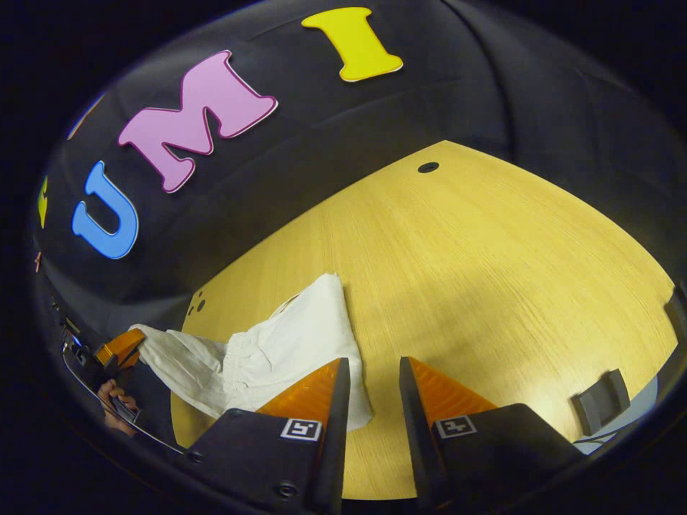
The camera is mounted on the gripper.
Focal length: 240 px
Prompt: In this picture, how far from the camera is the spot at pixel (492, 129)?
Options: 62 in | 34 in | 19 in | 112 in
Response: 19 in

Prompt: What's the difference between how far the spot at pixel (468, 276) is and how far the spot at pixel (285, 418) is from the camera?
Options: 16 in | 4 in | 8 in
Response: 8 in

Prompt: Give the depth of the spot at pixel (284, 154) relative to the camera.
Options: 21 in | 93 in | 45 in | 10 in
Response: 21 in

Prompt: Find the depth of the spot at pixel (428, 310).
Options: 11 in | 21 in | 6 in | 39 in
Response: 11 in

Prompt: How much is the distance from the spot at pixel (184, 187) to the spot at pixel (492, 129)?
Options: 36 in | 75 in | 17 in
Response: 36 in

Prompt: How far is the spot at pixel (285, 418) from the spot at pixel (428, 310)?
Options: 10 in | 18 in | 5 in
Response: 10 in

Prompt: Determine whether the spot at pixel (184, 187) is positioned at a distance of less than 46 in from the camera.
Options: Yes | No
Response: Yes

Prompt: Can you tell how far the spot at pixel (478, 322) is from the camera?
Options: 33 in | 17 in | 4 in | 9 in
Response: 9 in

